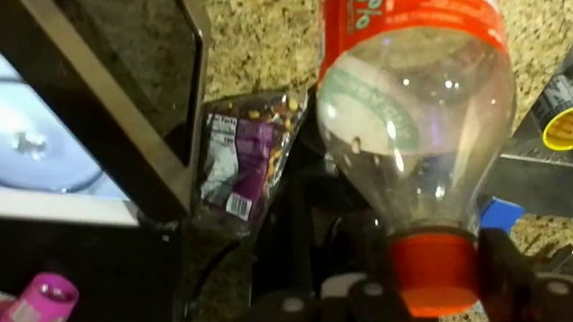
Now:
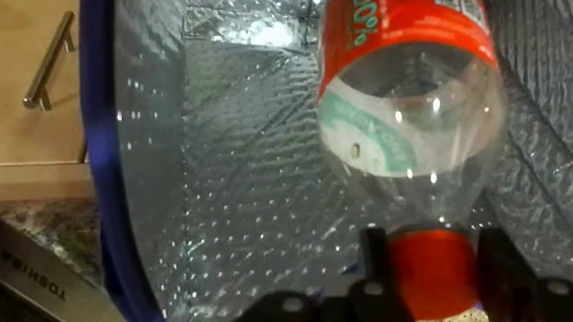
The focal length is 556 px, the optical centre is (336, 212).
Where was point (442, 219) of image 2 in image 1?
moved
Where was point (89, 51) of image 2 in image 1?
out of view
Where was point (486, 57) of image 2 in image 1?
moved
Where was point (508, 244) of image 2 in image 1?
on the gripper
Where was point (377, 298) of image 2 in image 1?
on the gripper
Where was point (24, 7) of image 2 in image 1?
out of view
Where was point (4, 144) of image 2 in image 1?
out of view
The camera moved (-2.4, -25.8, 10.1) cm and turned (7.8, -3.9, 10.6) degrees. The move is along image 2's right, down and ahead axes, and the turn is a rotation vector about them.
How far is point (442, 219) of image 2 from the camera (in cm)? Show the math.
Match in image 1: it moved, so can't triangulate
Estimated depth ~ 16.6 cm
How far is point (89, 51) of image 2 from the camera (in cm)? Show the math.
Match in image 1: out of view, so can't triangulate
Estimated depth ~ 12.0 cm
